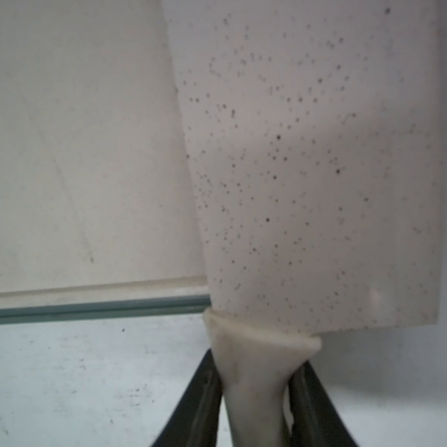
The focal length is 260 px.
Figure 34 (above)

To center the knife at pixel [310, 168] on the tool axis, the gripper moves 1.6cm to the right and 6.8cm up.
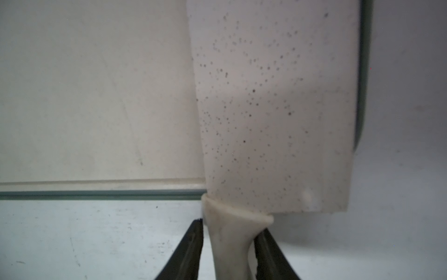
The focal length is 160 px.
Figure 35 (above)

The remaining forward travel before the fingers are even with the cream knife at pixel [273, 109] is 0.6cm.
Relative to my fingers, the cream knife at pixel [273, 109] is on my right.
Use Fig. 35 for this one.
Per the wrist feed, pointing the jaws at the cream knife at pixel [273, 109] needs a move up.
